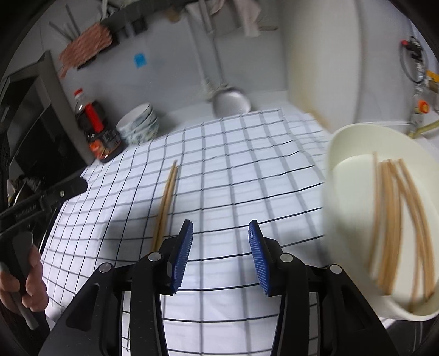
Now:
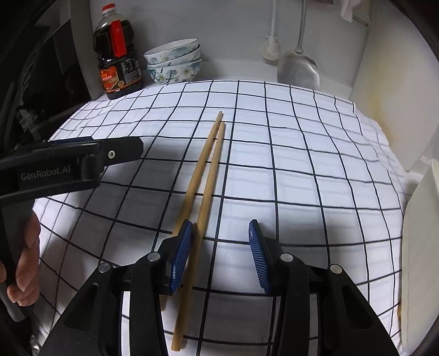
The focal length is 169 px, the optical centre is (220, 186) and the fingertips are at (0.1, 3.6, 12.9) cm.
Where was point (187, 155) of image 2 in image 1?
[155, 195]
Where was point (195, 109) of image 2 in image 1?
[158, 162]
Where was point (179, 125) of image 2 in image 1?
[149, 176]
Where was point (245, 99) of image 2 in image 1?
[190, 143]
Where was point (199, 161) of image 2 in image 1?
[161, 197]
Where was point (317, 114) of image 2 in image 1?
[245, 133]
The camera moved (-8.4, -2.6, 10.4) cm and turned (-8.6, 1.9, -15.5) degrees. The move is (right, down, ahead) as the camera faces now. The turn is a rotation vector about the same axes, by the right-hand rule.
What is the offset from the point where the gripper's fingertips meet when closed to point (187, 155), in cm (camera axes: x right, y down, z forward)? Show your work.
Same point in image 1: (155, 195)
Lens distortion: too large to triangulate
Depth by eye ≈ 17.7 cm
Right of the camera ≈ -3.5 cm
Down from the camera ≈ -3.4 cm
Offset = (right, down, depth) − fingertips = (-3.5, -3.4, 17.7) − (0.1, 3.6, 12.9) = (-3.6, -7.0, 4.8) cm
Is that point where the fingertips would close? no
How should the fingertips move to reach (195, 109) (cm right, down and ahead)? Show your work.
Same point in image 1: (158, 162)
Lens distortion: too large to triangulate
Depth by eye ≈ 23.5 cm
Right of the camera ≈ -3.7 cm
Down from the camera ≈ -11.7 cm
Offset = (right, down, depth) − fingertips = (-3.7, -11.7, 23.5) − (0.1, 3.6, 12.9) = (-3.8, -15.3, 10.6) cm
Is that point where the fingertips would close? no
